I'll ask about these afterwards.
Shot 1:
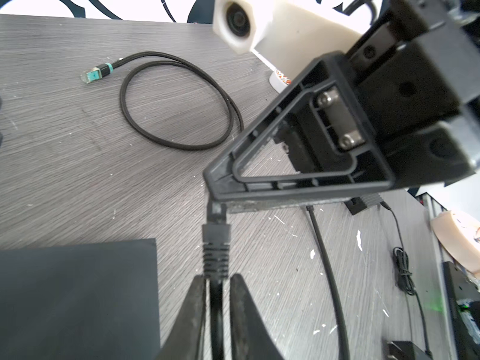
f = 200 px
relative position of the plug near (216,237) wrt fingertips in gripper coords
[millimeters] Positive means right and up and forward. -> (+1, +22, +7)
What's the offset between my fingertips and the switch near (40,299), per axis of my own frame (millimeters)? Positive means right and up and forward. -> (-107, -33, +18)
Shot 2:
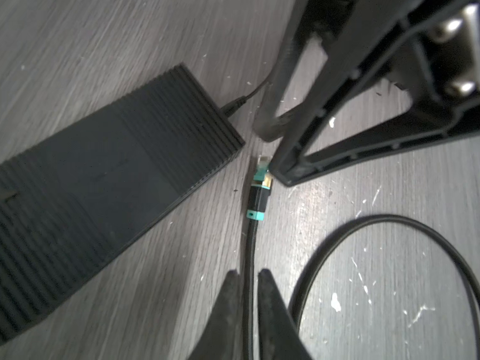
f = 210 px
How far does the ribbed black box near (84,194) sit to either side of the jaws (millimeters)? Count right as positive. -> -82
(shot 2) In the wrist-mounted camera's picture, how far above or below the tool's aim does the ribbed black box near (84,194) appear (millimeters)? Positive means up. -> +25
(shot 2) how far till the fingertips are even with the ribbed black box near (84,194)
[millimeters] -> 29
